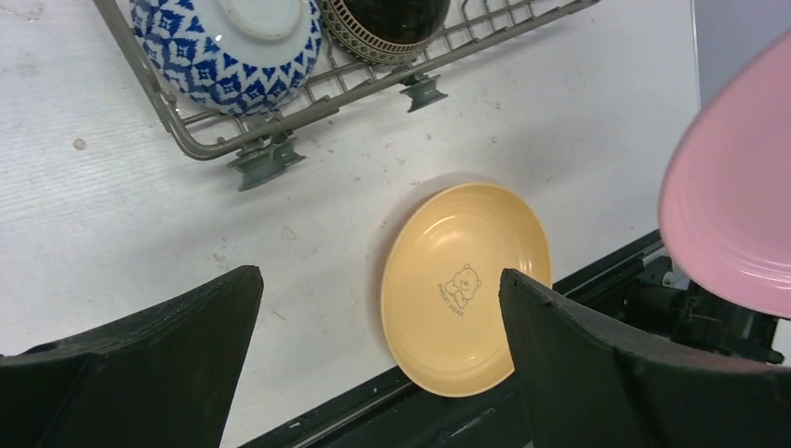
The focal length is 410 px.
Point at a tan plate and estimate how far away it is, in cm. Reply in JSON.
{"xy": [470, 235], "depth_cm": 39.5}
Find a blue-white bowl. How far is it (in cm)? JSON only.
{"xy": [231, 49], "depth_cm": 22.7}
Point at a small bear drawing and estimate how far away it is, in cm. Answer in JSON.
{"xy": [463, 287], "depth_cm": 39.6}
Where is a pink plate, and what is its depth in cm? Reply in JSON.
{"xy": [726, 187], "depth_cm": 20.6}
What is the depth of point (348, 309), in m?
0.344
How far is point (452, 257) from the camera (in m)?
0.388
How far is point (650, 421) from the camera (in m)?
0.061
